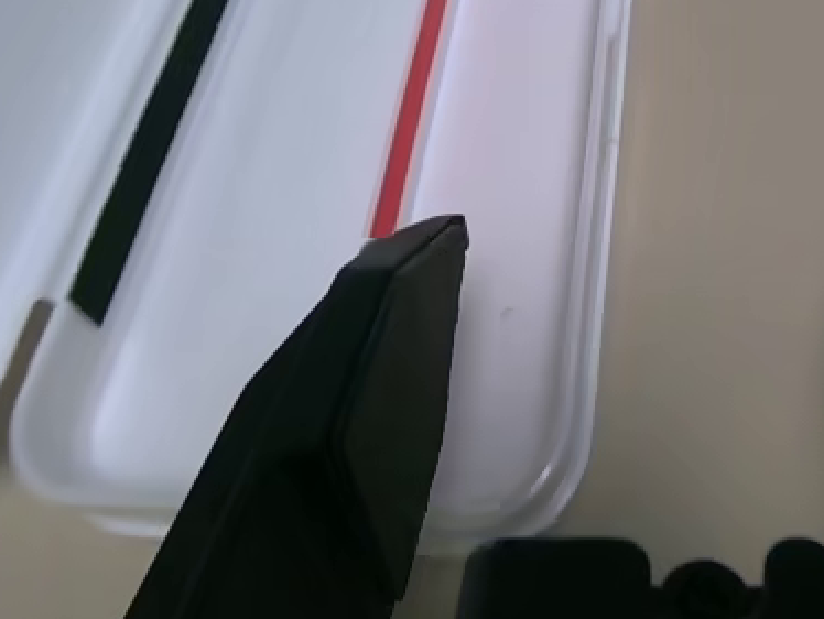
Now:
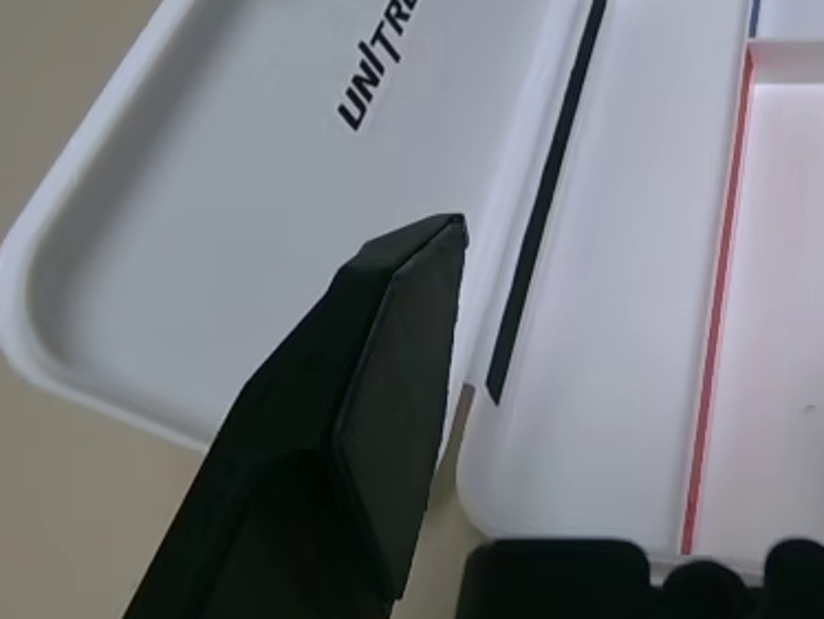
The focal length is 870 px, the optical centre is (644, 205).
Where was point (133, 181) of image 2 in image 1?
out of view
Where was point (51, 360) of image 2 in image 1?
out of view
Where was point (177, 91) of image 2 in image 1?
out of view
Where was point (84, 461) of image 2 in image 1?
out of view
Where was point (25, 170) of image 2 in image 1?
out of view
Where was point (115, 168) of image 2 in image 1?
out of view
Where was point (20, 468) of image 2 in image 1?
out of view
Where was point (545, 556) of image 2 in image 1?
on the gripper
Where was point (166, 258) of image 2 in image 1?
out of view
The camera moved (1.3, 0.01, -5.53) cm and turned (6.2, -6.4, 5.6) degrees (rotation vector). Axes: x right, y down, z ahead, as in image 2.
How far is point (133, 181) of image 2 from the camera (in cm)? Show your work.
Same point in image 1: out of view, so can't triangulate
Depth ≈ 14.7 cm
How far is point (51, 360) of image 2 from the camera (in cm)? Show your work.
Same point in image 1: out of view, so can't triangulate
Depth ≈ 13.7 cm
